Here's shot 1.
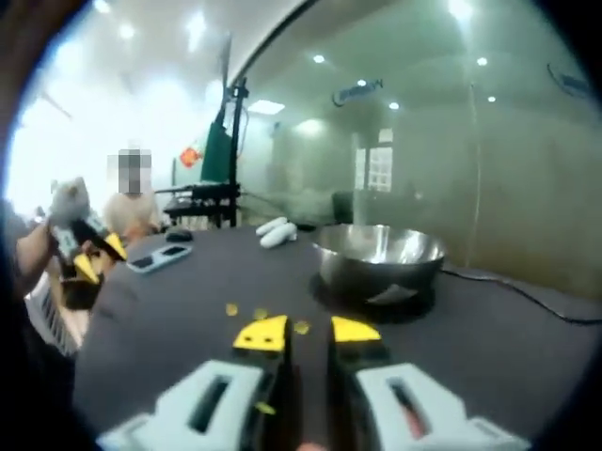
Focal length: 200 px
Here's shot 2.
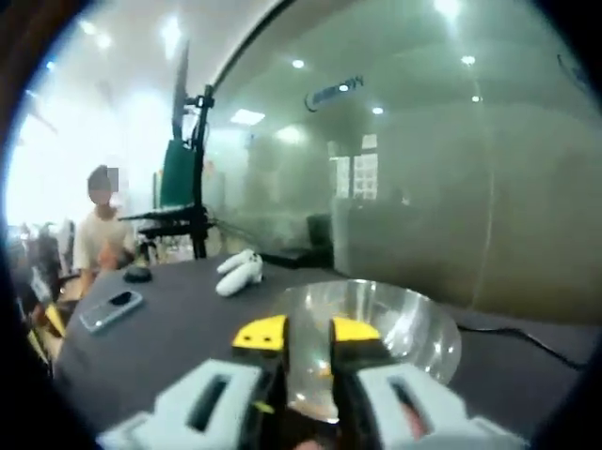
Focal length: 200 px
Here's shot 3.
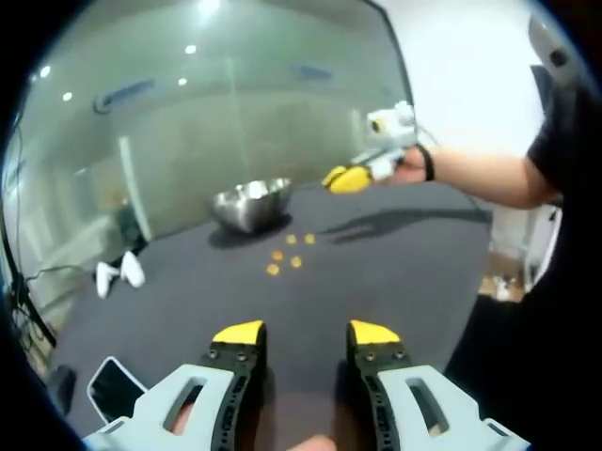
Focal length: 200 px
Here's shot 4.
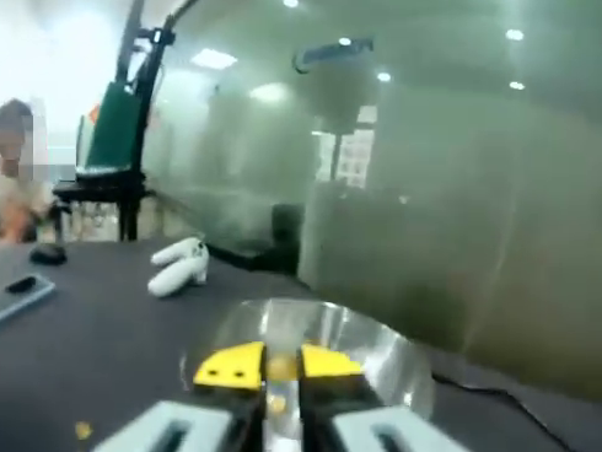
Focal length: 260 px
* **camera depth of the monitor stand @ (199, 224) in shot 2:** 74.5cm
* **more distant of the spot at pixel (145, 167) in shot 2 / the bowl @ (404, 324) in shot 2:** The spot at pixel (145, 167) in shot 2
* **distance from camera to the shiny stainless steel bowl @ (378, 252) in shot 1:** 33.3cm
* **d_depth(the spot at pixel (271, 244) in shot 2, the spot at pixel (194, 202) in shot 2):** 14.3cm
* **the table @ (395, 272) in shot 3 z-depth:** 23.4cm
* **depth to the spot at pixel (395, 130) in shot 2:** 37.9cm
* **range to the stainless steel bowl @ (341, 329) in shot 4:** 24.9cm
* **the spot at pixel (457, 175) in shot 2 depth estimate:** 29.0cm
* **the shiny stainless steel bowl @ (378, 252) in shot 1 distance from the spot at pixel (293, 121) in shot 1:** 84.6cm
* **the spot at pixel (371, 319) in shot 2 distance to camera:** 21.5cm
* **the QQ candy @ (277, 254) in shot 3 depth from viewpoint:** 32.4cm
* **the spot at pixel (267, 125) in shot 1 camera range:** 114.5cm
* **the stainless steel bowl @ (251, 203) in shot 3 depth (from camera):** 34.6cm
